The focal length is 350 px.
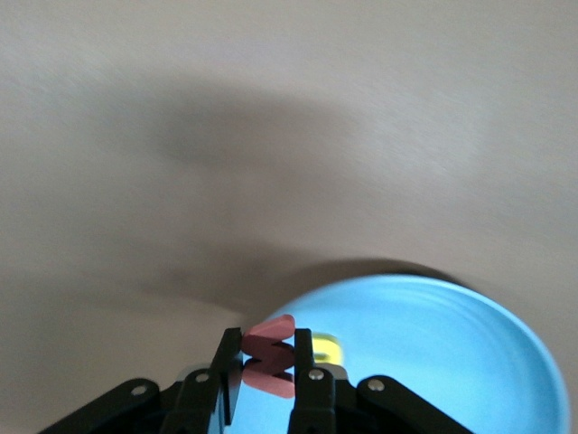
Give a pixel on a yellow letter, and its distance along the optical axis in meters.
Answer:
[325, 344], 0.211 meters

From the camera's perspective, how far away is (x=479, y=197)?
19.6cm

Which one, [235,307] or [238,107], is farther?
[235,307]

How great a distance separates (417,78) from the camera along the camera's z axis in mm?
184

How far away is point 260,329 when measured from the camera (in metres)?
0.15

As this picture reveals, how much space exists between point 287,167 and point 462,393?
180 mm

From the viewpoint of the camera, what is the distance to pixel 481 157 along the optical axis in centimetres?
19.1

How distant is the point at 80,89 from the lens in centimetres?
19.4

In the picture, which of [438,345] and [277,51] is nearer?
[277,51]

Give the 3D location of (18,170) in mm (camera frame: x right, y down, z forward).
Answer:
(-163, -29, 207)

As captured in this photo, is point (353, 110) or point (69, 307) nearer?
point (353, 110)

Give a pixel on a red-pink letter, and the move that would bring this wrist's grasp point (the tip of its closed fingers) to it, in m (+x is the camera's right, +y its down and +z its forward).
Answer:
(269,355), offset (0.002, -0.001, -0.015)

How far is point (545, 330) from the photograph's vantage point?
8.31 inches

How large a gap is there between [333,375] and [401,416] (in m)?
0.04

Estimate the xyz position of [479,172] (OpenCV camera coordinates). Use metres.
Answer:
(0.104, -0.026, 0.193)

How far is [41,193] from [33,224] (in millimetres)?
21

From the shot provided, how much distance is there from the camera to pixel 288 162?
19.8 centimetres

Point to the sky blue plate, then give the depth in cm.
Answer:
(442, 362), 21.5 cm

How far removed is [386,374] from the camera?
22.0cm

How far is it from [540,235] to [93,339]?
11.27 inches
